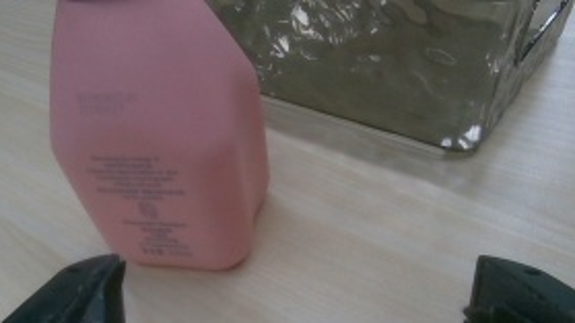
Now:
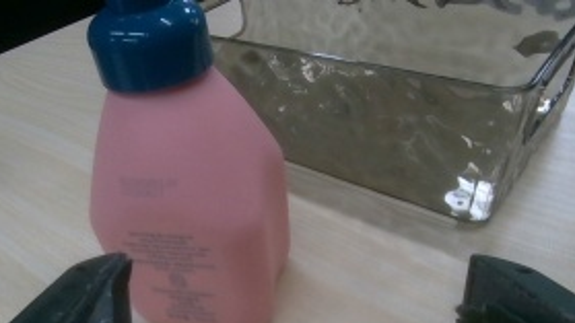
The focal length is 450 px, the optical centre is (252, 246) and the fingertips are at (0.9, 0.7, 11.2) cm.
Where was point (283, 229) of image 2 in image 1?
[260, 159]
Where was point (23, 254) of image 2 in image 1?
out of view
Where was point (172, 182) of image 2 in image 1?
[133, 97]
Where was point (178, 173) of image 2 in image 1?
[139, 87]
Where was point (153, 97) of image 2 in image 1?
[107, 1]
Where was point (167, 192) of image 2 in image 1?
[129, 109]
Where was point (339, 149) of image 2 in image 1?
[321, 80]
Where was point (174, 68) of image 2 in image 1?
out of view
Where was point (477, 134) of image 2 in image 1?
[463, 53]
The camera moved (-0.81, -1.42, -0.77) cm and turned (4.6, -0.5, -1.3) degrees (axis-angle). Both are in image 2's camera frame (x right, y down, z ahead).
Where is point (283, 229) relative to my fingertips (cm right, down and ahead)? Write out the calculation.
Match in image 1: (260, 159)
Lens distortion: small
Without the rotation = (260, 159) rotated by (-4.6, 0.5, 1.3) degrees = (265, 196)
Parallax in y = 196 - 229 = -33 px
Pixels from centre = 196 - 246 = -50 px
Depth = (focal length * move down - pixels from centre * move ahead) / parallax = (450 * (-1.42) - (-50) * (-0.77)) / (-33) = (-639 - 38.5) / (-33) = -677.5 / (-33) = 20.5 cm
Right of the camera = (x - centre x) * depth / focal length = (283 - 252) * 20.5 / 450 = 1.4 cm
Down from the camera = (y - centre y) * depth / focal length = (229 - 246) * 20.5 / 450 = -0.8 cm
Offset = (right, down, depth) - fingertips = (1.4, -0.8, 20.5) - (0.9, 0.7, 11.2) = (0.5, -1.5, 9.3) cm
Between the fingers? no
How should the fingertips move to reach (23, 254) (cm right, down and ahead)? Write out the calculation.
Match in image 1: out of view, so can't triangulate
Depth by eye ≈ 26.8 cm
Right of the camera ≈ -13.8 cm
Down from the camera ≈ 0.5 cm
Offset = (right, down, depth) - fingertips = (-13.8, 0.5, 26.8) - (0.9, 0.7, 11.2) = (-14.7, -0.2, 15.6) cm
Between the fingers? no
